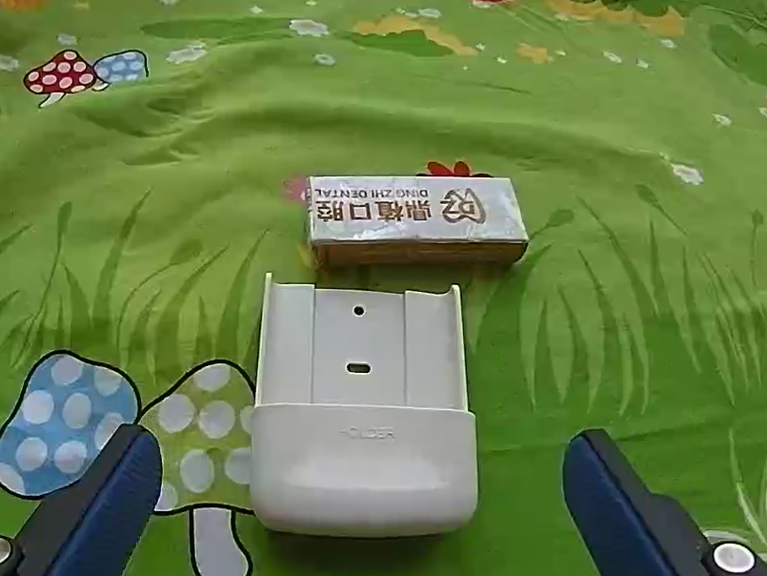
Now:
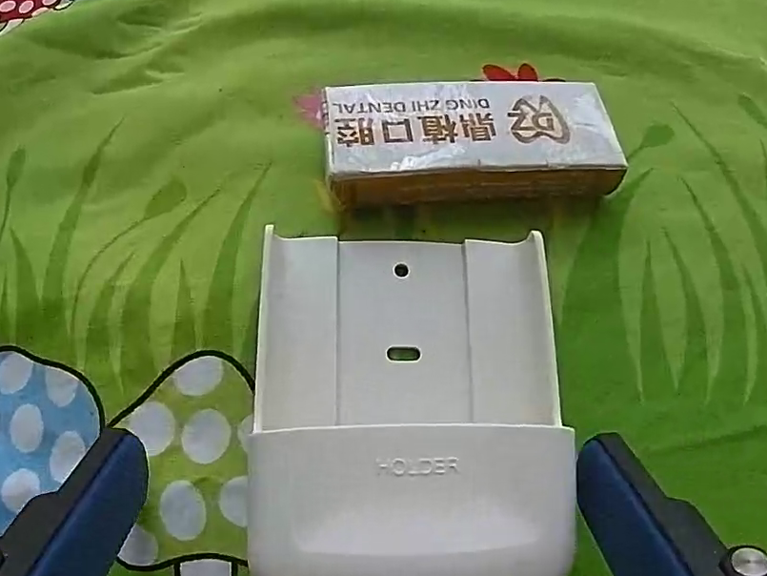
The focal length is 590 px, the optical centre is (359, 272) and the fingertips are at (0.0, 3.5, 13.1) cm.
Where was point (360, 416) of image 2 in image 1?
[327, 400]
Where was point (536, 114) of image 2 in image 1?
[462, 202]
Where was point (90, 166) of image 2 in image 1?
[127, 222]
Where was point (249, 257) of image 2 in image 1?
[251, 296]
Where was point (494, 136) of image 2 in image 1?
[430, 217]
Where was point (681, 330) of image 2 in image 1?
[568, 360]
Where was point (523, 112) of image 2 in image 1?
[452, 200]
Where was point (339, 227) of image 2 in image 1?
[316, 278]
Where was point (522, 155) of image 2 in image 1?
[449, 232]
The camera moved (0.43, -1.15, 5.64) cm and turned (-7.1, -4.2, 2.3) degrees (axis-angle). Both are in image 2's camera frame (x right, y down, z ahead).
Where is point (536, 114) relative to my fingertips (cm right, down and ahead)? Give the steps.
Match in image 1: (462, 202)
Lens distortion: too large to triangulate
Depth ~ 14.6 cm
Right of the camera ~ 4.7 cm
Down from the camera ~ -4.1 cm
Offset = (right, down, depth) - fingertips = (4.7, -4.1, 14.6) - (0.0, 3.5, 13.1) = (4.7, -7.6, 1.5) cm
Would closing now pinch that exact spot? no
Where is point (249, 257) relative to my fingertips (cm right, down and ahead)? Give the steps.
Match in image 1: (251, 296)
Lens distortion: small
Without the rotation = (251, 296) rotated by (7.1, 4.2, -2.3) degrees = (295, 226)
Disparity in x = 295 - 249 = 46 px
Pixels from centre = 295 - 359 = -64 px
Depth = (focal length * move right - pixels from centre * move ahead) / disparity = (590 * 0.43 - (-64) * 5.64) / 46 = (253.7 - (-360.96)) / 46 = 614.66 / 46 = 13.4 cm
Right of the camera = (x - centre x) * depth / focal length = (249 - 359) * 13.4 / 590 = -2.5 cm
Down from the camera = (y - centre y) * depth / focal length = (257 - 272) * 13.4 / 590 = -0.3 cm
Offset = (right, down, depth) - fingertips = (-2.5, -0.3, 13.4) - (0.0, 3.5, 13.1) = (-2.5, -3.8, 0.3) cm
Would closing now pinch that exact spot? no
